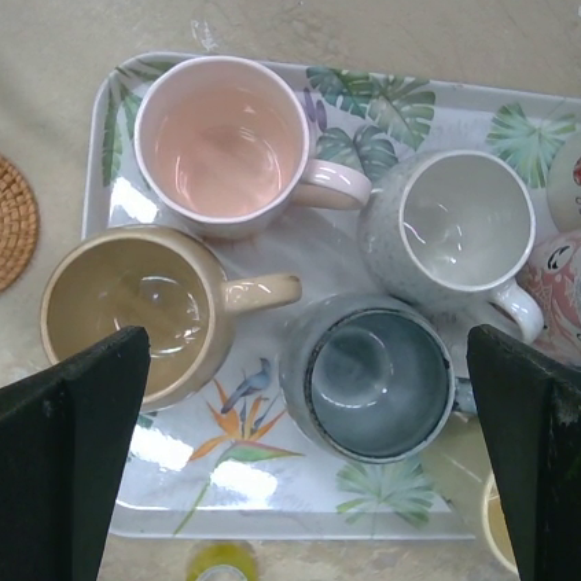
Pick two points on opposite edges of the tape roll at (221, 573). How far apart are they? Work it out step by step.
Actual size: about 4.4 cm
Opposite edges: (188, 571), (256, 571)
Size in the image = 256 - 188 = 68 px
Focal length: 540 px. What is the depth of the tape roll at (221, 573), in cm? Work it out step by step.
Depth = focal length * actual size / size in the image = 540 * 4.4 / 68 = 34.9 cm
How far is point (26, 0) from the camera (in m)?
0.352
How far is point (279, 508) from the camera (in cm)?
35.6
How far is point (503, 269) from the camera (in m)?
0.298
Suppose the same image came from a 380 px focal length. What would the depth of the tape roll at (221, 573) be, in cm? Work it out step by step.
Depth = focal length * actual size / size in the image = 380 * 4.4 / 68 = 24.6 cm
